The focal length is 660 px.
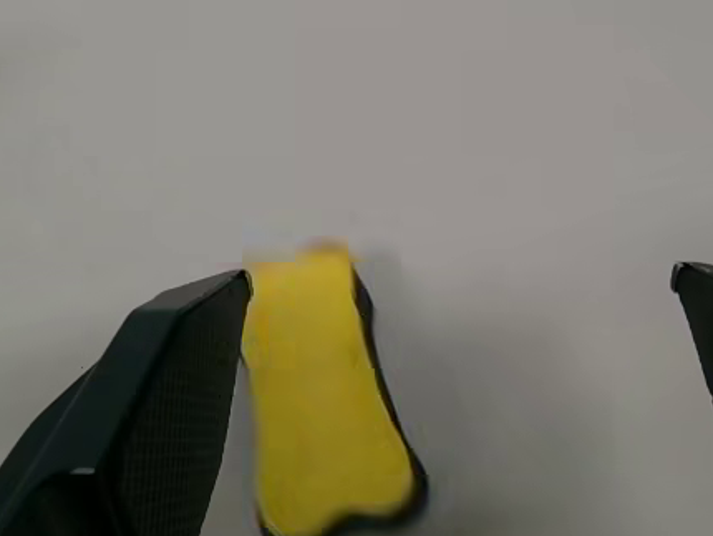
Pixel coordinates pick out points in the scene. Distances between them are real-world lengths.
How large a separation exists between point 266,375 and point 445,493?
5.3 cm

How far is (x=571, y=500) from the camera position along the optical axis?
15.5 centimetres

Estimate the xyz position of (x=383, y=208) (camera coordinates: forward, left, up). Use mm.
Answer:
(219, -9, 20)

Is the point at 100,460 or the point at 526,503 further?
the point at 526,503

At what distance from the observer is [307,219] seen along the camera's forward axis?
0.717 ft

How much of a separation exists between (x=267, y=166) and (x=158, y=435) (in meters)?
0.176

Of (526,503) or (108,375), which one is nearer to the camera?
(108,375)

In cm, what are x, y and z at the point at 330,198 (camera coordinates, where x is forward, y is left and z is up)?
(22.4, 0.9, 2.4)

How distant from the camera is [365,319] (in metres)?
0.185

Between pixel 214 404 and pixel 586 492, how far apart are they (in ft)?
0.346

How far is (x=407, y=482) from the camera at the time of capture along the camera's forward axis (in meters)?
0.158

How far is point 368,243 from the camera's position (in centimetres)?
21.0

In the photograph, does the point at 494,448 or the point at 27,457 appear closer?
the point at 27,457

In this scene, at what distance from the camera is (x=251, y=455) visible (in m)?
0.169

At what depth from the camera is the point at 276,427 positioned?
0.540 feet

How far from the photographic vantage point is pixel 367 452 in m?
0.161

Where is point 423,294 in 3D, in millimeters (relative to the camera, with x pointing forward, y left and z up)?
(195, -20, -8)

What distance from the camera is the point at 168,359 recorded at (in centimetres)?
7.3

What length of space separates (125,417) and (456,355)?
127 mm

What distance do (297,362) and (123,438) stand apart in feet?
0.355
